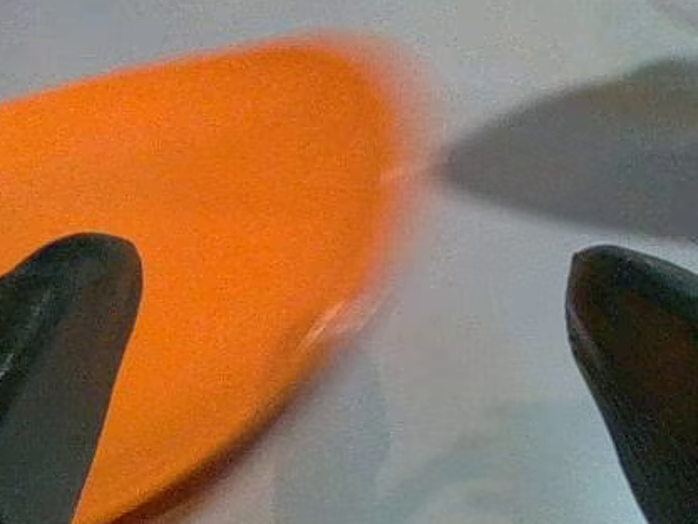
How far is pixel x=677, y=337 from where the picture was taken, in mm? Around 81 mm.
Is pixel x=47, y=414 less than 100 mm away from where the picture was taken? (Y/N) Y
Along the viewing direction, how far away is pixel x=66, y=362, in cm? That's 7.5 cm.
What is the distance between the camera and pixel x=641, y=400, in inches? The camera is 3.4 in from pixel x=641, y=400.
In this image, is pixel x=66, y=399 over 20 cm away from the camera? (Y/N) N
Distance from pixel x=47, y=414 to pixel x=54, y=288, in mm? The distance is about 14 mm.
